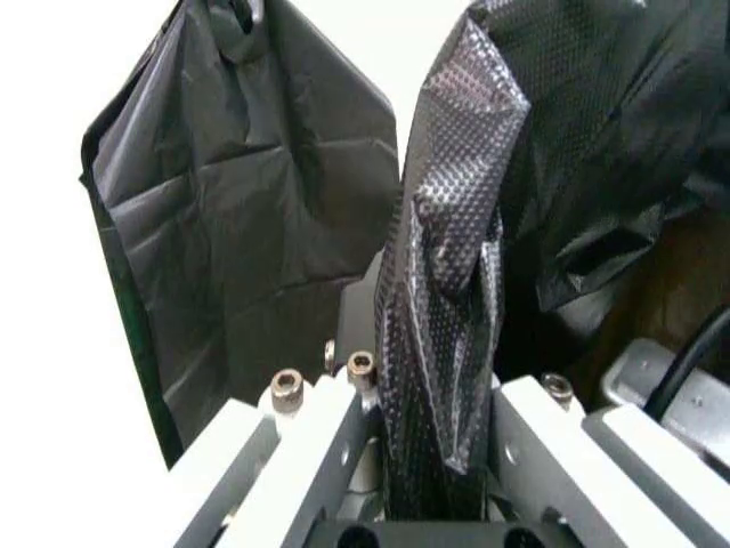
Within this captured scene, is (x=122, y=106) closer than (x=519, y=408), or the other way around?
(x=519, y=408)

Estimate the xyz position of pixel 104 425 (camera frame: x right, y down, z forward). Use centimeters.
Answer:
(-23.9, 10.1, 33.8)

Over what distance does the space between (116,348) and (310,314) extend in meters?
0.184

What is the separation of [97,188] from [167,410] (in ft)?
0.475

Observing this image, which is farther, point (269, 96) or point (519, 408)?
point (269, 96)

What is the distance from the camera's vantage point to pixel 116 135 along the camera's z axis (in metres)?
0.267

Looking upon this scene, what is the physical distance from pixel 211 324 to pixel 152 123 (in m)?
0.137

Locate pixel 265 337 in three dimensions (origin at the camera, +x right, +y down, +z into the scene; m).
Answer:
(-0.104, 0.047, 0.390)

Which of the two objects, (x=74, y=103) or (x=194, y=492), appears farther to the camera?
(x=74, y=103)

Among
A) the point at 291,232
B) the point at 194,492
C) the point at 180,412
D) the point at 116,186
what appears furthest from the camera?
the point at 291,232

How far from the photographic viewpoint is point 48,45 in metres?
0.275

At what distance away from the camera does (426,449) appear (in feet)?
0.269

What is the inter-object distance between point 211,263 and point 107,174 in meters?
0.099

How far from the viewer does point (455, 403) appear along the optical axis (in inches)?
3.19

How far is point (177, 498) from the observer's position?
0.066 meters

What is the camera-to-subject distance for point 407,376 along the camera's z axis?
3.23 inches

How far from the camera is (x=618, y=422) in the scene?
7.5 cm

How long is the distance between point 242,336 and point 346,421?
31.5 centimetres

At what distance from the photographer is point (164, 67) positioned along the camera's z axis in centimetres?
28.7

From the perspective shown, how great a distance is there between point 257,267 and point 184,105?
128mm

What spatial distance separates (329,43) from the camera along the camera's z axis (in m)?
0.360

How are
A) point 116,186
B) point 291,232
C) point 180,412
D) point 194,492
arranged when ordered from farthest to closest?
point 291,232 > point 180,412 > point 116,186 > point 194,492

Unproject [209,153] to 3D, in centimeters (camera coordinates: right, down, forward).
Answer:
(-13.9, -8.4, 33.1)
